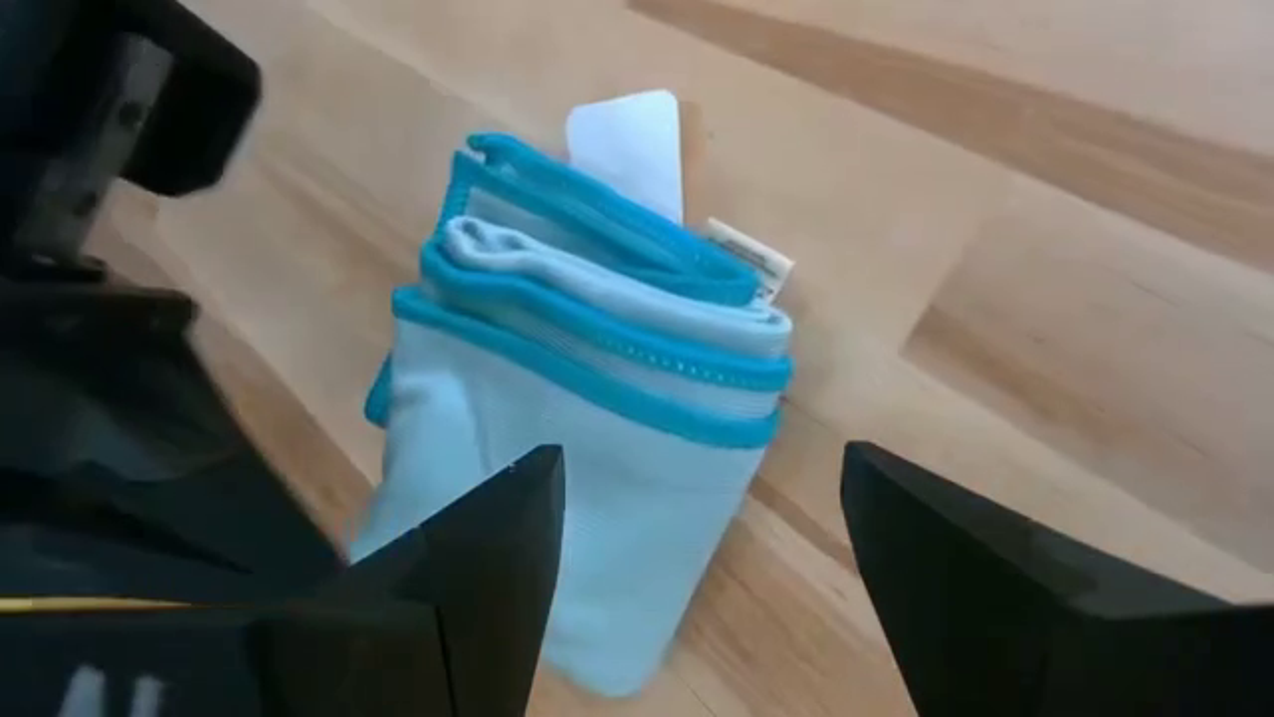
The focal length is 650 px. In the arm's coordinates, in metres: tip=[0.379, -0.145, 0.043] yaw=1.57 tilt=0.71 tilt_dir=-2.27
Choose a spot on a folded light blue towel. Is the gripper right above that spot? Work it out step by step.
Folded light blue towel: pixel (596, 399)
Spot straight below the gripper: (814, 456)
Gap right in the picture ≈ -0.039 m
Gap up in the picture ≈ 0.014 m
Picture right, in the arm's axes = (cos(yaw), sin(yaw)) = (cos(1.57), sin(1.57)) = (0.001, 1.000)
Picture up, in the arm's axes = (-sin(yaw), cos(yaw)) = (-1.000, 0.001)
Move = gap right × picture right + gap up × picture up = -0.039 × (0.001, 1.000) + 0.014 × (-1.000, 0.001) = (-0.014, -0.039) m
New position = tip + move = (0.379, -0.145) + (-0.014, -0.039) = (0.365, -0.184) m
Distance to move = √((-0.014)² + (-0.039)²) = 0.041 m
Lined up (within 0.02 m)? 0.041 ≥ 0.02, so no
